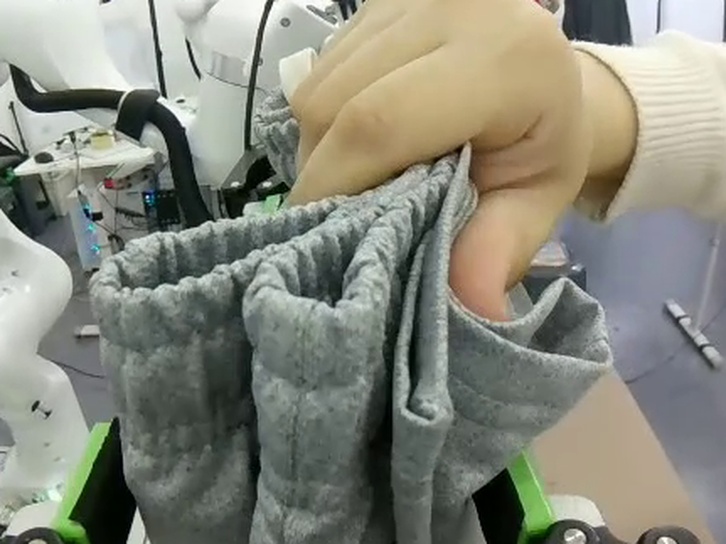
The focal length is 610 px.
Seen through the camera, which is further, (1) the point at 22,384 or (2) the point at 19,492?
(2) the point at 19,492

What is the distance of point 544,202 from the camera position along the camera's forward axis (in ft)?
0.563

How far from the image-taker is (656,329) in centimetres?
238.6

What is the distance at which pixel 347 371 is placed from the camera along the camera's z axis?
0.097 m

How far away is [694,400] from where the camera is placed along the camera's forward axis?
6.471 ft

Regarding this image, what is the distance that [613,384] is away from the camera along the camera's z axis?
831 mm

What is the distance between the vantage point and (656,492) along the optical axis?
2.110 ft

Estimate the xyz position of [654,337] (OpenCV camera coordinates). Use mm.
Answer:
(1210, 273, 2330)

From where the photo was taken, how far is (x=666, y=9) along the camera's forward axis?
5.121 meters

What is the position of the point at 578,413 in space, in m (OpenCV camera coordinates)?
(0.294, 0.191, 0.782)

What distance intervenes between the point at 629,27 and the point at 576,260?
2282mm

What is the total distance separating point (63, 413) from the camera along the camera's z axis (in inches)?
28.50

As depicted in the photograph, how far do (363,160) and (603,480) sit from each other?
657 mm

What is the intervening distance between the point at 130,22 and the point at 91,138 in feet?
1.726

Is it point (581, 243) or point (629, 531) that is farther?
point (581, 243)

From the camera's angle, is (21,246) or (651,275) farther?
(651,275)

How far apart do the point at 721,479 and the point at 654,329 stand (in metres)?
0.859
